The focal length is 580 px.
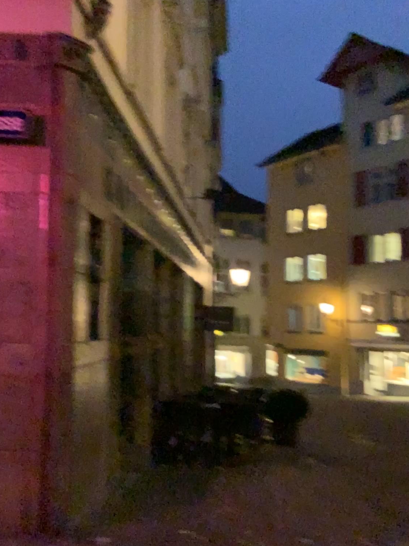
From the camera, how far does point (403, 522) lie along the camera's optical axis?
416cm

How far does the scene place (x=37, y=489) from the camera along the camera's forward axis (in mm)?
3882

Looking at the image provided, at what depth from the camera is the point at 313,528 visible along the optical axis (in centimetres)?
406

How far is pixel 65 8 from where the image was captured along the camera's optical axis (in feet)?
14.0

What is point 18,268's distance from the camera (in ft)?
13.1

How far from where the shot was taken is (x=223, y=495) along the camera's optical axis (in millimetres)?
4598

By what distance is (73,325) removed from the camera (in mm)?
4018

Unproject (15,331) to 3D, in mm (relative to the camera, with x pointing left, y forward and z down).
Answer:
(1297, 3961, 400)

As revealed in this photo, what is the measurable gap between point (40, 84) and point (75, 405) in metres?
2.27

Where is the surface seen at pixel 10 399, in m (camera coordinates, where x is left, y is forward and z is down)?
(1.32, 3.91, 0.86)

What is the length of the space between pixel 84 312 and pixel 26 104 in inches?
59.5

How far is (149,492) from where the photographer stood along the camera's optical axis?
15.0ft

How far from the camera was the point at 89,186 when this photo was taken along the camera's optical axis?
4226mm

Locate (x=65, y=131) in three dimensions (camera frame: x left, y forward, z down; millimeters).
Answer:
(1001, 4151, -1014)
